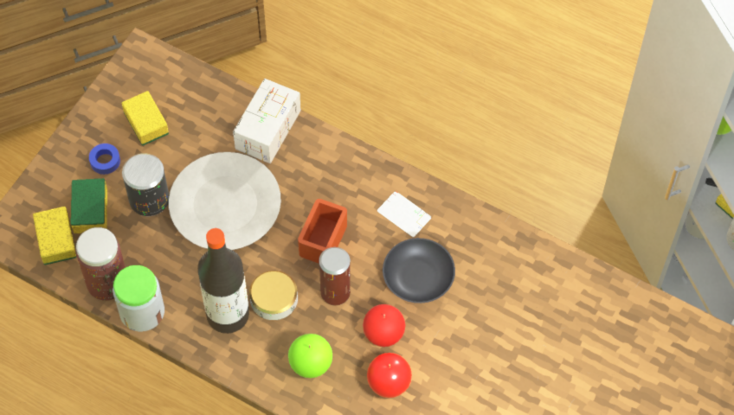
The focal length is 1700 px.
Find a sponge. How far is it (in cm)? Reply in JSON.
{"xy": [54, 235], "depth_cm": 305.0}
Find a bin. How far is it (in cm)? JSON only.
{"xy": [322, 229], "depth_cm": 309.3}
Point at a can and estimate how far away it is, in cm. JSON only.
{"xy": [273, 295], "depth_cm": 299.4}
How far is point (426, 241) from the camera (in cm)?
305.8
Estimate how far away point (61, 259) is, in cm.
305.8
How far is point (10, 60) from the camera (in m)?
3.97
